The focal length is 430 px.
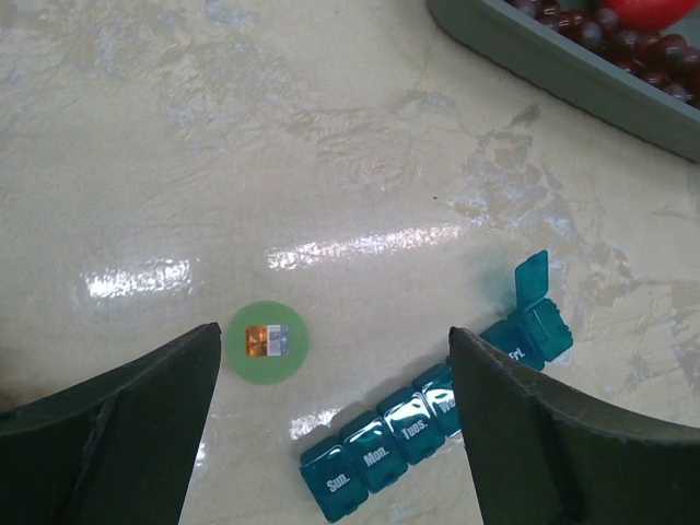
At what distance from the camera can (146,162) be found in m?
0.262

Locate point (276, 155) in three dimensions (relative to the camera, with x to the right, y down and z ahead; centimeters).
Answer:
(-5.3, -7.3, 28.1)

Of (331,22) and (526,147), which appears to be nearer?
(331,22)

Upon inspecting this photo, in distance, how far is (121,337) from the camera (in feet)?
0.815

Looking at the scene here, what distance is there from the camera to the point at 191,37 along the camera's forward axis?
276mm

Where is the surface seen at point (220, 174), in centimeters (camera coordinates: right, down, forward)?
(-8.7, -5.8, 27.2)

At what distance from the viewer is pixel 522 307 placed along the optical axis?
0.287 m

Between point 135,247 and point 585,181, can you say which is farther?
point 585,181

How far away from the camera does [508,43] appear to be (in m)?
0.291

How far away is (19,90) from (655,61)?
0.427 m

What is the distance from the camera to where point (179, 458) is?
0.369 feet

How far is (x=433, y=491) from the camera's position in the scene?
0.928 feet

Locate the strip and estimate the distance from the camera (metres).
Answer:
[421, 421], 0.261 metres

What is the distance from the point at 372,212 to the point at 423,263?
50 mm

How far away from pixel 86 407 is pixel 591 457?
0.085 metres

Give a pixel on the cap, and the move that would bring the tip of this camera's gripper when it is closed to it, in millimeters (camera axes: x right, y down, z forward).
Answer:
[267,343], offset (-44, 21, 102)

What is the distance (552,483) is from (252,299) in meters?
0.220

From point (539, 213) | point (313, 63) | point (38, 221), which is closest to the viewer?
point (38, 221)

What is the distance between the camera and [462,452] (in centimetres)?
29.0
